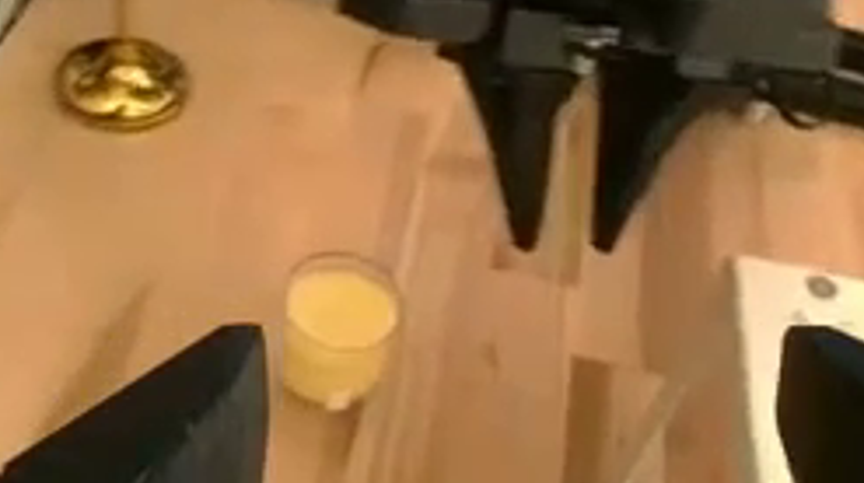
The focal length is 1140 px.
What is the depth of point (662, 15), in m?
0.348
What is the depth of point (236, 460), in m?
0.092
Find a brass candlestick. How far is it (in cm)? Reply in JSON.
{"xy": [124, 82], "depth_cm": 57.6}
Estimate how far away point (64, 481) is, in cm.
7.2
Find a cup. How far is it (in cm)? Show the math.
Location: (341, 299)
Edge pixels: (326, 406), (351, 258)
Size in the image = √((351 − 326)² + (406 − 258)²) = 150 px
Physical size ≈ 6.4 cm
Distance = focal length × physical size ÷ size in the image = 1140 × 6.4 ÷ 150 = 48.6 cm
